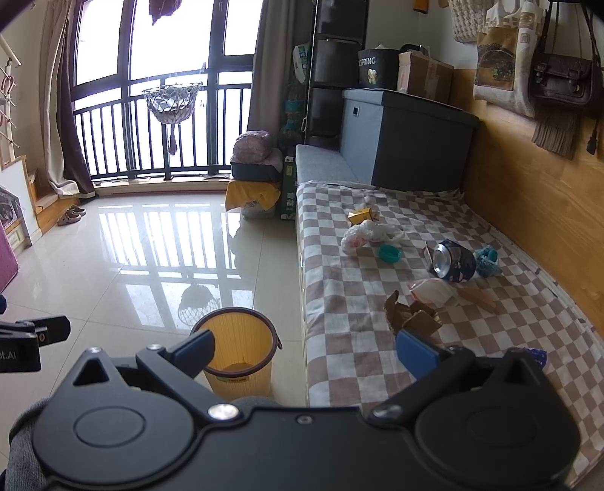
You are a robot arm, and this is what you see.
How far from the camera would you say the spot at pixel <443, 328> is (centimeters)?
42.6 centimeters

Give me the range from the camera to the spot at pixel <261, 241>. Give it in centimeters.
166.5 centimeters

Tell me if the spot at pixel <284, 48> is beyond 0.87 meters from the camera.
Yep

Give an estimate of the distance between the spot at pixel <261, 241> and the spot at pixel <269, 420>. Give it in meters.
1.643 meters

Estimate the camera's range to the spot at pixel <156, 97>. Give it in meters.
1.362 meters

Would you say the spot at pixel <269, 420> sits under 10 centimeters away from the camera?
Yep

